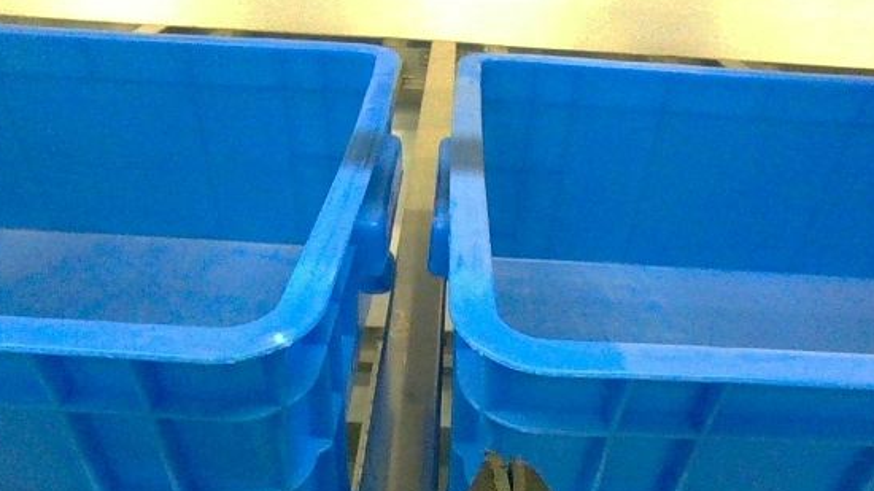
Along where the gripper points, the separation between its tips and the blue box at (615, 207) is 0.398 metres.
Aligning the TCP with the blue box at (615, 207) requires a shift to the right.
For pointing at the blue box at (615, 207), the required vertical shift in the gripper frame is down.
